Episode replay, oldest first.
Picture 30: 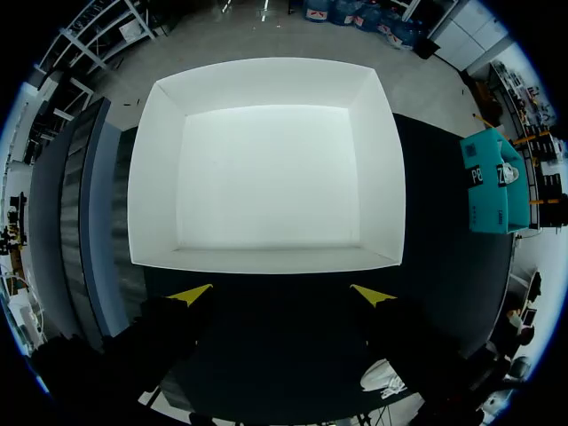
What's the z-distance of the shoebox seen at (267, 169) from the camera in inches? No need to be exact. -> ~14 inches.
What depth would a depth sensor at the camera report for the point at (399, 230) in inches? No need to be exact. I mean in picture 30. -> ~8 inches.
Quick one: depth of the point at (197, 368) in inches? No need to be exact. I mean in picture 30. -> ~14 inches.
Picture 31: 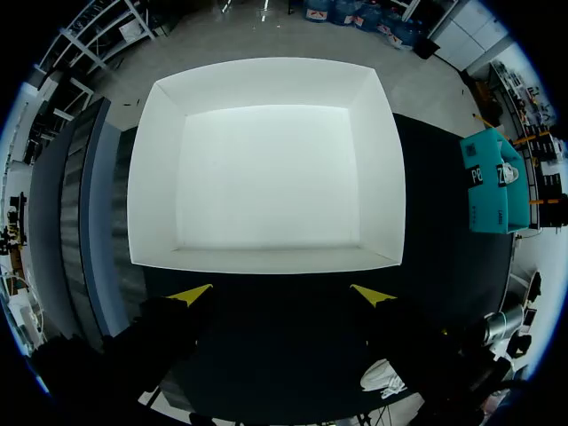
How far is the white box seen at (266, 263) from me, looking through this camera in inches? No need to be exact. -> ~10 inches.
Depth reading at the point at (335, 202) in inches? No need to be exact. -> ~14 inches.
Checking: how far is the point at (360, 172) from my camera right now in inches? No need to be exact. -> ~13 inches.
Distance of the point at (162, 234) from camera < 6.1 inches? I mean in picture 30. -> No.
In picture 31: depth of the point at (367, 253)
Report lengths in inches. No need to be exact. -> ~11 inches.
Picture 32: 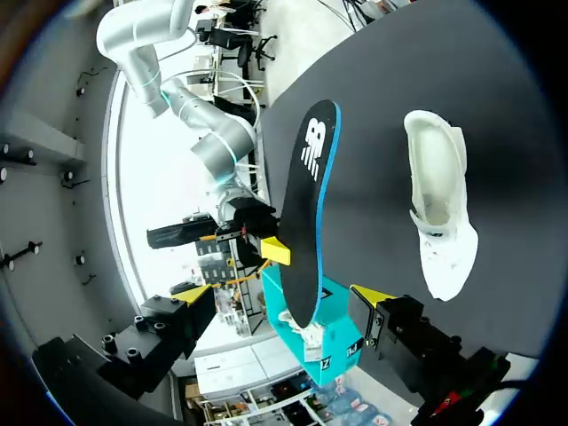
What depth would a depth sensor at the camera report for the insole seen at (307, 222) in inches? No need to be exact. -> ~7 inches.
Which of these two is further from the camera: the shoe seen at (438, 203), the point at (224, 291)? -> The point at (224, 291).
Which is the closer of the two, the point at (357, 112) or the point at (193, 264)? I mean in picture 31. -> The point at (193, 264).
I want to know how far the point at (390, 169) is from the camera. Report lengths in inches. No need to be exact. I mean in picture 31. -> ~9 inches.
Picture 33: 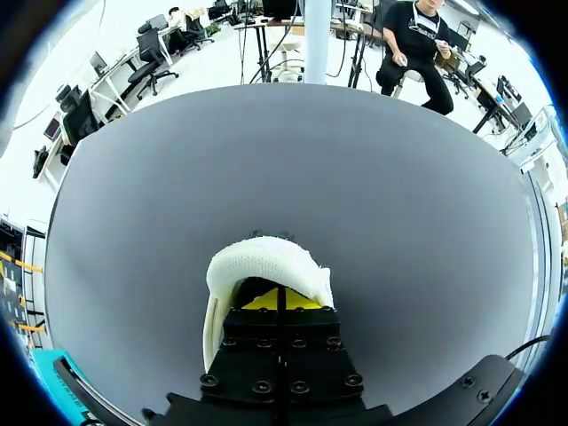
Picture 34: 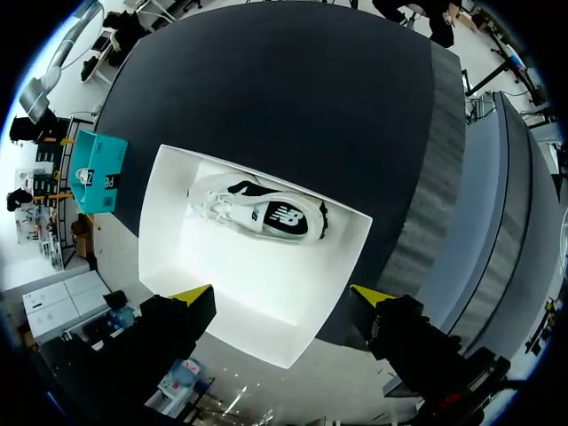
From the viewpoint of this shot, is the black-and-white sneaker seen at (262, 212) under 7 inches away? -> No.
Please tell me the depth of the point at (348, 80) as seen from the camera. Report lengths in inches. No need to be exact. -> ~13 inches.
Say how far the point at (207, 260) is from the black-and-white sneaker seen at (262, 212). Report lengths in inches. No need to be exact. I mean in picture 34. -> ~9 inches.
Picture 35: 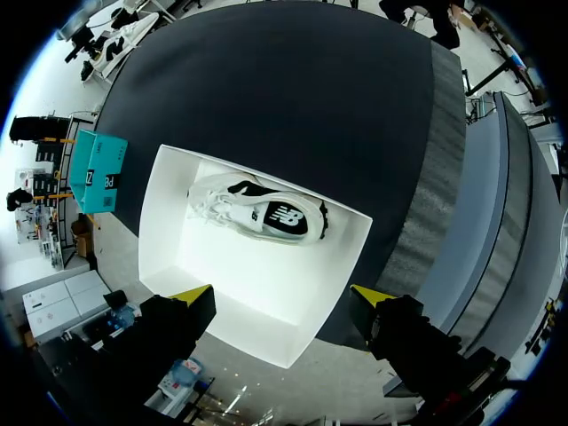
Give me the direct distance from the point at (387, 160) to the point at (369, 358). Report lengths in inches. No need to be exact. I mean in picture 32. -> ~22 inches.
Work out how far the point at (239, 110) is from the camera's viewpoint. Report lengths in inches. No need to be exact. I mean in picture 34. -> ~15 inches.
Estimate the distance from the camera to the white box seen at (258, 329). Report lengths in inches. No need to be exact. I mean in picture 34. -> ~14 inches.
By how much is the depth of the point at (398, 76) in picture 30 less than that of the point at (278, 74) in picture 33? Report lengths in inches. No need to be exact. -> 42 inches.
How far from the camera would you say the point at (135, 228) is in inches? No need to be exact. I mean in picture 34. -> ~20 inches.
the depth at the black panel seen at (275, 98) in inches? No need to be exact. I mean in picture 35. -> ~14 inches.
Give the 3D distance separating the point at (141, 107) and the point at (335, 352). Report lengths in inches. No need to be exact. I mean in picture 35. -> ~75 inches.
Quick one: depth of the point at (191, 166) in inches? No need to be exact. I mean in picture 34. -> ~15 inches.
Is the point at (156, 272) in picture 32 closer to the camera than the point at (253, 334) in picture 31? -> No.
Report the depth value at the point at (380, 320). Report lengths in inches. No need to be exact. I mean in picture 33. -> ~6 inches.
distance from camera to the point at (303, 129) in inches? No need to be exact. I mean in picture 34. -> ~14 inches.
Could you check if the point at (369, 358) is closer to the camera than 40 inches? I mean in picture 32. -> Yes.
